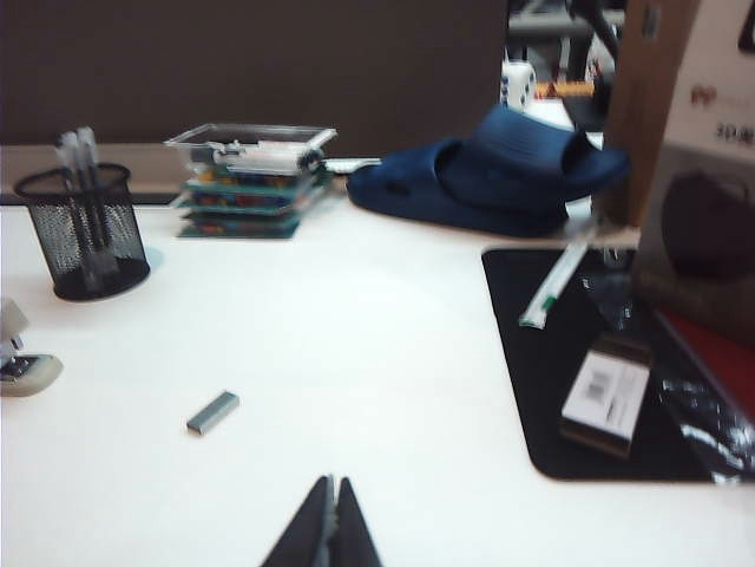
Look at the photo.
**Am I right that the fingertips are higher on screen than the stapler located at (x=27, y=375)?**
no

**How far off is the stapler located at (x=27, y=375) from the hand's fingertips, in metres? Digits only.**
0.364

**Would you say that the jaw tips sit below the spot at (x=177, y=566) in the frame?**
no

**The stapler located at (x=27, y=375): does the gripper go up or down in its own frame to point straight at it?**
down

